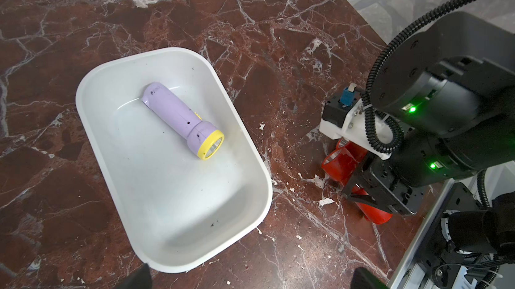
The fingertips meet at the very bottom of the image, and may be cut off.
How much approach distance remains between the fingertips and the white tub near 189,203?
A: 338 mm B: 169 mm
B
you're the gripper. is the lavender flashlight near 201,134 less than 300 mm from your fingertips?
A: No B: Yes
B
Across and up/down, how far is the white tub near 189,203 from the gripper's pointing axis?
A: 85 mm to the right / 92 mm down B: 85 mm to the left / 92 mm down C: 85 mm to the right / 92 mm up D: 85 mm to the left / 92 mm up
B
